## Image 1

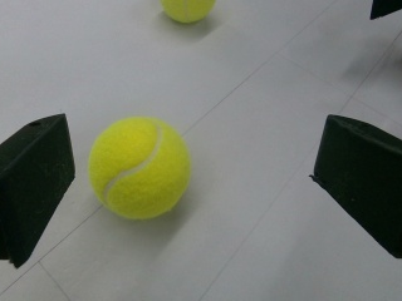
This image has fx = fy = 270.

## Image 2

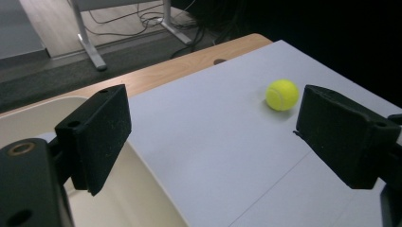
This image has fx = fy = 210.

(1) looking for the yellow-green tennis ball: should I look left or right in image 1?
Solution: left
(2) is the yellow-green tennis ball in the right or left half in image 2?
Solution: right
